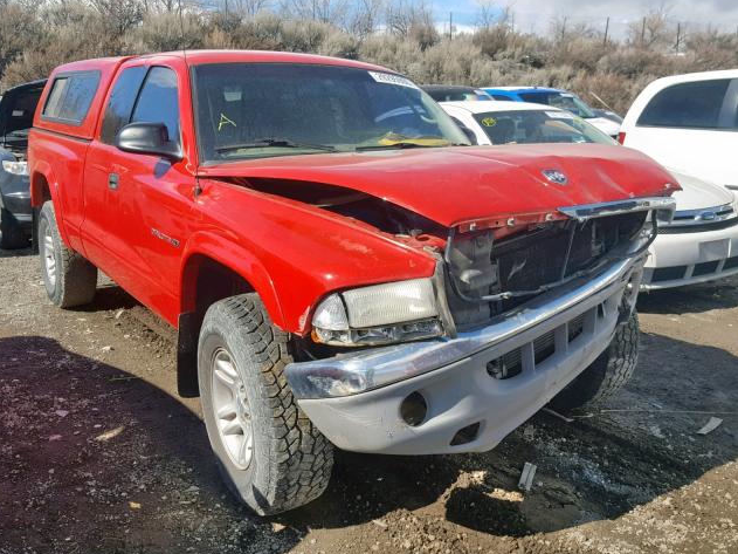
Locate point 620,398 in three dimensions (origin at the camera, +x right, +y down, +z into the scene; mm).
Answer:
(1446, 699, 4043)

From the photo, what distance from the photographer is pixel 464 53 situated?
26.7 m

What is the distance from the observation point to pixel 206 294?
3.26m

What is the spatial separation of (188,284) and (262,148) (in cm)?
74

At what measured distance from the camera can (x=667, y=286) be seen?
554 centimetres

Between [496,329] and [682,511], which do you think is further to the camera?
[682,511]

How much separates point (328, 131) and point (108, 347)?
2.34m

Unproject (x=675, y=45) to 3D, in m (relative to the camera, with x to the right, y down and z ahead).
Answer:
(16.64, -12.58, 38.19)

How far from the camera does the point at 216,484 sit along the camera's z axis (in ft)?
10.3

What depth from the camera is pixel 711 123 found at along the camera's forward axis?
7.31 metres

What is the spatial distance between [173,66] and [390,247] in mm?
2066

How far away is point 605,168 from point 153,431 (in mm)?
2510

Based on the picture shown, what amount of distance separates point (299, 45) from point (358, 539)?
23.9m

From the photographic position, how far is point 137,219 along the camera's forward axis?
11.9 ft

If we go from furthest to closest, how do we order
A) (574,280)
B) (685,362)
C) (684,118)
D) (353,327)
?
(684,118) > (685,362) > (574,280) > (353,327)

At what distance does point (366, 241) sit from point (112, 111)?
274cm

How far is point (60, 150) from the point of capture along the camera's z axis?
4.91 meters

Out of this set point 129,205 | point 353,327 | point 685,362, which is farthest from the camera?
point 685,362

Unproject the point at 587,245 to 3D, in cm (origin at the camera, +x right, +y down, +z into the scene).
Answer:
(93, -13, 299)

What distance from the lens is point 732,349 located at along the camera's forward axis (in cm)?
489

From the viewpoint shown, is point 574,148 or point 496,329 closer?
point 496,329

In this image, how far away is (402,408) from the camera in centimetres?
230

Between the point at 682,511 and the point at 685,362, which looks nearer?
the point at 682,511
